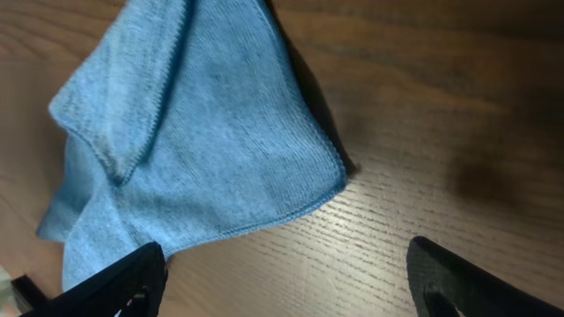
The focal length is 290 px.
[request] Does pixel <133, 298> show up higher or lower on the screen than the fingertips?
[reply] lower
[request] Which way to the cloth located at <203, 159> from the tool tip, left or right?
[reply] left
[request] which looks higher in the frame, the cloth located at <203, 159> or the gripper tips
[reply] the cloth located at <203, 159>
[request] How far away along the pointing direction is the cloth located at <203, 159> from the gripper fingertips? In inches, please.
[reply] 3.3 inches
